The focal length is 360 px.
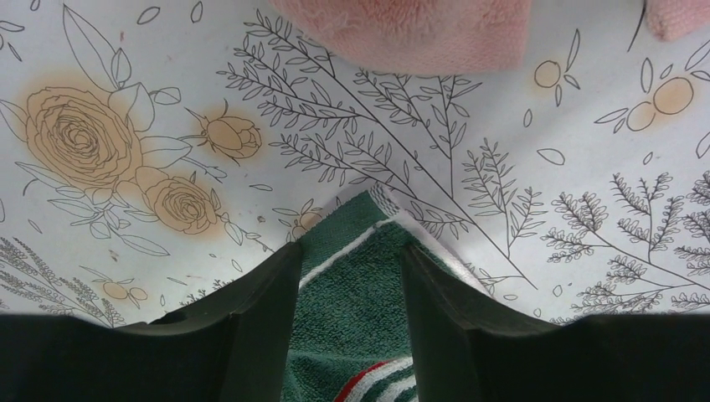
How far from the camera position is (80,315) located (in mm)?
180

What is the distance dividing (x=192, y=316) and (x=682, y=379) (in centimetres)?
7.8

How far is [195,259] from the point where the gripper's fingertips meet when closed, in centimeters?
6.9

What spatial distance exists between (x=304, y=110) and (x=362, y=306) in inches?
3.60

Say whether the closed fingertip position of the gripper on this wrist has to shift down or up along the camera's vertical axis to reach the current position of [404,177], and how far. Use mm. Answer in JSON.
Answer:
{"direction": "up", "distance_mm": 29}

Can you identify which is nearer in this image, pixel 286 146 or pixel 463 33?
pixel 463 33

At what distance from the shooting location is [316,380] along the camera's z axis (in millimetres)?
196

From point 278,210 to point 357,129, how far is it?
4.6 centimetres

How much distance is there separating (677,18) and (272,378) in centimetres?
15.5

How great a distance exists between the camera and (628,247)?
0.147 metres

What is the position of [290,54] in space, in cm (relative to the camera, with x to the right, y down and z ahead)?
(-2.0, -4.7, 11.2)

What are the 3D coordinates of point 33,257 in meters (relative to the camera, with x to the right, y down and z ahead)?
(-0.146, 0.024, 0.161)

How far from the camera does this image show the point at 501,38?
4.00 inches

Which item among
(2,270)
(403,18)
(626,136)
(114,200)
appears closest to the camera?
(403,18)

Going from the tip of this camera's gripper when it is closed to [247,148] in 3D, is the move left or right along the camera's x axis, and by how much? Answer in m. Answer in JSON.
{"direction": "left", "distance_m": 0.037}

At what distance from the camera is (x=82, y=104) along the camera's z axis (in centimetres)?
12.3

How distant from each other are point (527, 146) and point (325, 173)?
7.3 cm

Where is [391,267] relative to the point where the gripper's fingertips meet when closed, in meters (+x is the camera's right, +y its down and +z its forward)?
(0.017, 0.007, 0.004)

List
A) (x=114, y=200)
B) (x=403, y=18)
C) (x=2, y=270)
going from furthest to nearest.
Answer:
(x=2, y=270)
(x=114, y=200)
(x=403, y=18)

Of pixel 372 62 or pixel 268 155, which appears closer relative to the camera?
pixel 372 62

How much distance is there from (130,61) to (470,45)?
0.349ft

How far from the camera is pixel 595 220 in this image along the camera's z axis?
0.462 ft

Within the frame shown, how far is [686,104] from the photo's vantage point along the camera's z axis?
0.381ft

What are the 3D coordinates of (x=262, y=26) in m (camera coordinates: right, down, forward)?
(-0.028, -0.054, 0.108)

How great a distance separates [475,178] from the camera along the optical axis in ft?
0.436

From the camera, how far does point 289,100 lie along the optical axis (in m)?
0.120
